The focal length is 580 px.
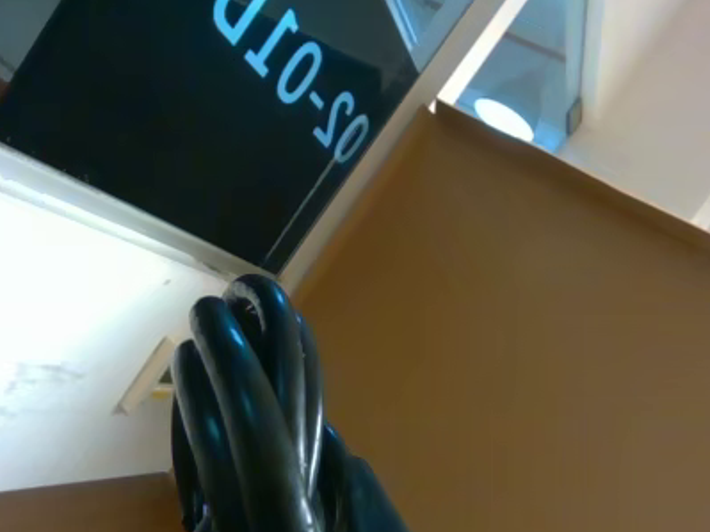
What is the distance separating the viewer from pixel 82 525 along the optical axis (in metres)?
0.737

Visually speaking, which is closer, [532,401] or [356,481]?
[356,481]

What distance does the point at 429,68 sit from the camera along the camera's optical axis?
1.027 m

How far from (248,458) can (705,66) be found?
2033mm

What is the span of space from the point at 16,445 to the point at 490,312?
2.200 ft

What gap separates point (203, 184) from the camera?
0.766m

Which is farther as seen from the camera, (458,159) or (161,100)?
(458,159)

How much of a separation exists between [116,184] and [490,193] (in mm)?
567

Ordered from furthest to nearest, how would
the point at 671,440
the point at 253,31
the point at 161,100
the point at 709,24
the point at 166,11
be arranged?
the point at 709,24, the point at 671,440, the point at 253,31, the point at 161,100, the point at 166,11

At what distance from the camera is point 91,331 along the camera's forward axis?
0.670m

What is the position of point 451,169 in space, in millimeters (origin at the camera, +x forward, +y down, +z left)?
(975, -158, -157)

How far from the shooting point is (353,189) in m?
1.031

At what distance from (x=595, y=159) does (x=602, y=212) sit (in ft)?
3.368

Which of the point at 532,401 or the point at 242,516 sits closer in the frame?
the point at 242,516

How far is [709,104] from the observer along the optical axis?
1701 millimetres

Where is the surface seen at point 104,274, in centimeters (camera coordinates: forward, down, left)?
(63.8, 1.0, 28.5)

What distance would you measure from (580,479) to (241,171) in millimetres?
627

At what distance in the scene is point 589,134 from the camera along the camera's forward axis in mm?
1815

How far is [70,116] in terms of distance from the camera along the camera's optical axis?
56.1 centimetres

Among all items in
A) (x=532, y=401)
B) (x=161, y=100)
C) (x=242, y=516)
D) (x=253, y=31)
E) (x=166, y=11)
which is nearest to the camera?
(x=242, y=516)

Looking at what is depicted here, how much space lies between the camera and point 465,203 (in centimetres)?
95.0

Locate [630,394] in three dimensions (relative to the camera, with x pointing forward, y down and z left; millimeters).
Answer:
(791, 172, -368)

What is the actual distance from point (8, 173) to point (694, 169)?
1.732 m
